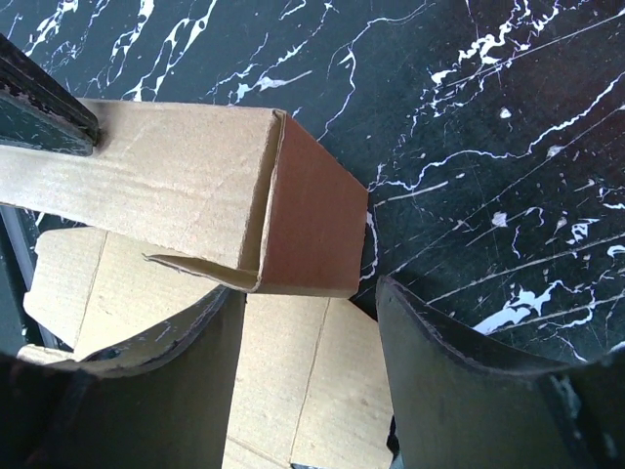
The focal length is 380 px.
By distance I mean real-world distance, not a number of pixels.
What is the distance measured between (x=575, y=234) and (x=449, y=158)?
0.06 meters

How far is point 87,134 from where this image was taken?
13.6 cm

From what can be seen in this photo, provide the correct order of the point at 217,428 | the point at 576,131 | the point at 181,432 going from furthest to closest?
the point at 576,131
the point at 217,428
the point at 181,432

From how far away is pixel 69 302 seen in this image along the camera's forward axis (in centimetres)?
26.5

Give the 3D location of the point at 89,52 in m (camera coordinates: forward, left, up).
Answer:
(0.302, 0.181, 0.149)

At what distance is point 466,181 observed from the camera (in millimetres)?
174

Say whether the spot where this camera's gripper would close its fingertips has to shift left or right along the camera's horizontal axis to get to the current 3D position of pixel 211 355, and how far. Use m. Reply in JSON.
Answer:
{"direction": "left", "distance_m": 0.025}

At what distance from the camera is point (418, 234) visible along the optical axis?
179mm

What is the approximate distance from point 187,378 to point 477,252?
0.436 feet

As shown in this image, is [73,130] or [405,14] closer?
[73,130]

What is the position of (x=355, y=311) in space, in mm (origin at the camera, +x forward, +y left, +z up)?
(185, -19, -35)

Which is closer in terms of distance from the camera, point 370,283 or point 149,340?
point 149,340

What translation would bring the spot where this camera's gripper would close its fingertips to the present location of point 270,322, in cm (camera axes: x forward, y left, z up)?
(5.2, 2.3, -2.5)

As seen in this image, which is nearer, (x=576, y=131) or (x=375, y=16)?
(x=576, y=131)

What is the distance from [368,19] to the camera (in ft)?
0.68

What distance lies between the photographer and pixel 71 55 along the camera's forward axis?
31.0 cm

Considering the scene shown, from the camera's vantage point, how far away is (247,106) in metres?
0.23

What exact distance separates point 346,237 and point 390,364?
5.9 cm

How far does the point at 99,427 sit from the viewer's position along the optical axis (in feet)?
0.18

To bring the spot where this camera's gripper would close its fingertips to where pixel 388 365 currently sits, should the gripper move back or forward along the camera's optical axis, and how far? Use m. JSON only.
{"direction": "back", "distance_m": 0.020}

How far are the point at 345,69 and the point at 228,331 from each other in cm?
15.6

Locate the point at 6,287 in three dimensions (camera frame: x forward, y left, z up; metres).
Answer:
(0.297, 0.244, -0.039)

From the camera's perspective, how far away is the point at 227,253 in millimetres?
113

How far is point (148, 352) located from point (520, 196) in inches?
6.12

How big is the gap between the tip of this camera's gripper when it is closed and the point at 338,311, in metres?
0.04

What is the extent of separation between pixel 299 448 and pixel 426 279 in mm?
103

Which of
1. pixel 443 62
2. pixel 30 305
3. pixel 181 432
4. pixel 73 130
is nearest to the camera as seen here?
pixel 181 432
